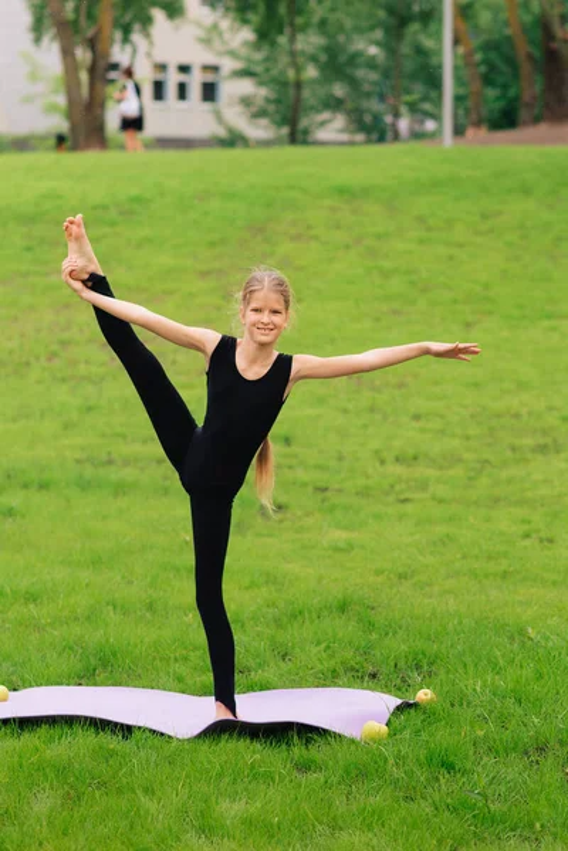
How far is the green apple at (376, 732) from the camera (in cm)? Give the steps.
Opposite edges: (360, 732), (388, 732)
Real size ≈ 12.2 cm
Size in the image = 388 - 360 = 28 px
Focal length ≈ 1300 px
Depth = focal length * real size / size in the image = 1300 * 12.2 / 28 = 566.4 cm
